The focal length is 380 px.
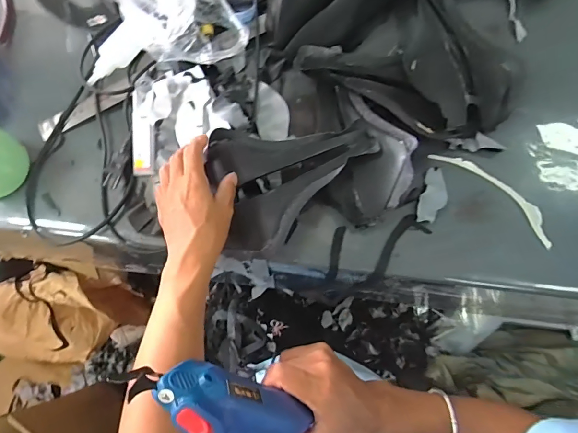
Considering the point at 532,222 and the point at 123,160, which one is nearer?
the point at 123,160

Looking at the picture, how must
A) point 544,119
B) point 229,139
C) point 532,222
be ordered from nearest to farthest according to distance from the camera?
1. point 229,139
2. point 532,222
3. point 544,119

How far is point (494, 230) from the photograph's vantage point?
39.26 inches

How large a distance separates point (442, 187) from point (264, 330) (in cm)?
31.5

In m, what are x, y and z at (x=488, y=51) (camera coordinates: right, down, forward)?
(0.257, -0.218, 0.547)

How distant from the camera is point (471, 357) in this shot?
1.225 m

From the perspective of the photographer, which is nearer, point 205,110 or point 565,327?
point 205,110

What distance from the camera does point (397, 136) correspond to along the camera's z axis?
465mm

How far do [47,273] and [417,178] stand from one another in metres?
0.837

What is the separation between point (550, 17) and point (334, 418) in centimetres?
98.9

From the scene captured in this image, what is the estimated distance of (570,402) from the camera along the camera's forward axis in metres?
1.096

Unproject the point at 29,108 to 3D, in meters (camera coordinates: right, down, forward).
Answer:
(-0.399, -0.166, 0.535)

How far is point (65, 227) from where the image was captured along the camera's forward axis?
43.5cm

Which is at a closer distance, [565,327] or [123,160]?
[123,160]

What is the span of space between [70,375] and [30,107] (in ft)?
3.051

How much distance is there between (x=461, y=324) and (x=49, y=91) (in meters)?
1.188

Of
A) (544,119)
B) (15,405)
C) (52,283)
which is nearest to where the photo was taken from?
(52,283)

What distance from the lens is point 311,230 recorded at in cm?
47.6

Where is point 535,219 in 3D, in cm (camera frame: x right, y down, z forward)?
(29.4, 0.5, 50.8)

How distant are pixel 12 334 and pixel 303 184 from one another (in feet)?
3.301

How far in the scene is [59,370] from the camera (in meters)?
1.098

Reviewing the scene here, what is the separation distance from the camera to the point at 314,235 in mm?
477

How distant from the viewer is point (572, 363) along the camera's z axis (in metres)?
1.181
